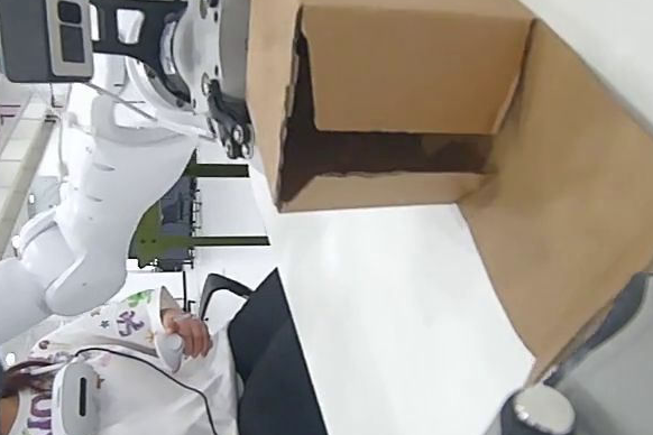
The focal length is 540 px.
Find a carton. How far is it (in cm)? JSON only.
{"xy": [397, 75], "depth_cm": 17.0}
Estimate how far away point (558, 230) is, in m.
0.15
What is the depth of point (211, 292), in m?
1.17
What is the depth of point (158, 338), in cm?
105.4
